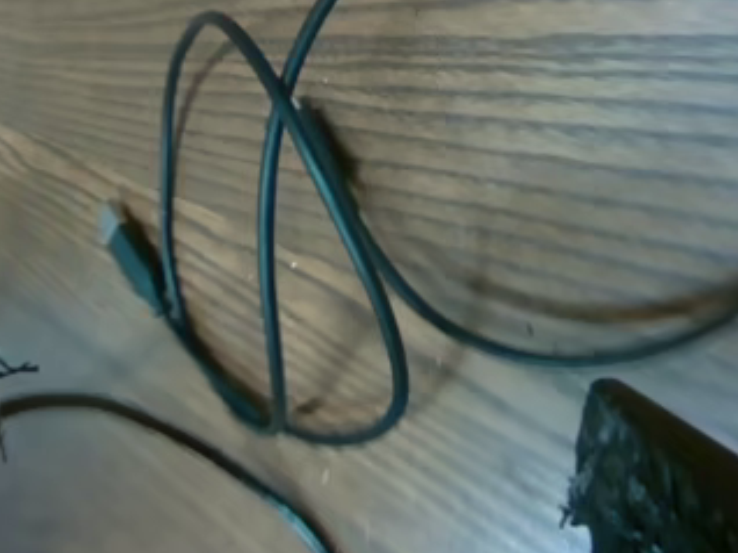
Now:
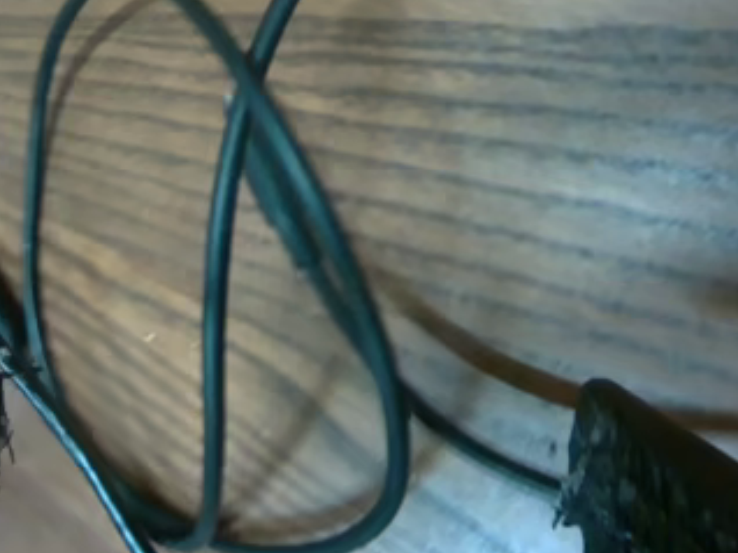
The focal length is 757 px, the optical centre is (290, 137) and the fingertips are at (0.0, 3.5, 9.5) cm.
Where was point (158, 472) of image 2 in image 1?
[260, 377]
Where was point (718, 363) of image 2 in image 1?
[635, 262]
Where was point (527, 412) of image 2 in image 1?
[516, 309]
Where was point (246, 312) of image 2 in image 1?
[319, 252]
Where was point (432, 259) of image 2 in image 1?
[445, 203]
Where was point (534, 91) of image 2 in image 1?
[507, 82]
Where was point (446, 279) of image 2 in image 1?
[456, 217]
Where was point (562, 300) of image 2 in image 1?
[534, 225]
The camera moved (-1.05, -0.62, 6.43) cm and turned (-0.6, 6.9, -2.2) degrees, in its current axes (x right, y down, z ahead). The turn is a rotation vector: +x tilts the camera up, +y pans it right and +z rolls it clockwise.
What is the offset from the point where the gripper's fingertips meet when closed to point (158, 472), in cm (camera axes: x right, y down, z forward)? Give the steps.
Match in image 1: (260, 377)
Lens distortion: small
Corrected for the turn = (260, 377) rotated by (0.6, -6.9, 2.2) degrees = (159, 368)
Parallax in y = 368 - 472 = -104 px
Pixels from centre = 368 - 137 = 231 px
Depth = (focal length × move down - pixels from centre × move ahead) / parallax = (757 × (-0.62) - 231 × 6.43) / (-104) = (-469.34 - 1485.33) / (-104) = -1954.67 / (-104) = 18.8 cm
Right of the camera = (x - centre x) × depth / focal length = (158 - 290) × 18.8 / 757 = -3.3 cm
Down from the camera = (y - centre y) × depth / focal length = (472 - 137) × 18.8 / 757 = 8.3 cm
Offset = (right, down, depth) - fingertips = (-3.3, 8.3, 18.8) - (0.0, 3.5, 9.5) = (-3.3, 4.8, 9.3) cm
Between the fingers? no
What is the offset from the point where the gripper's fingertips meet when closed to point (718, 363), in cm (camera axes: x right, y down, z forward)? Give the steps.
Match in image 1: (635, 262)
Lens distortion: small
Corrected for the turn = (635, 262) rotated by (0.6, -6.9, 2.2) degrees = (525, 259)
Parallax in x = 525 - 718 = -193 px
Pixels from centre = 525 - 290 = 235 px
Depth = (focal length × move right - pixels from centre × move ahead) / parallax = (757 × (-1.05) - 235 × 6.43) / (-193) = (-794.85 - 1511.05) / (-193) = -2305.9 / (-193) = 11.9 cm
Right of the camera = (x - centre x) × depth / focal length = (718 - 290) × 11.9 / 757 = 6.7 cm
Down from the camera = (y - centre y) × depth / focal length = (363 - 137) × 11.9 / 757 = 3.6 cm
Offset = (right, down, depth) - fingertips = (6.7, 3.6, 11.9) - (0.0, 3.5, 9.5) = (6.7, 0.1, 2.4) cm
Between the fingers? no
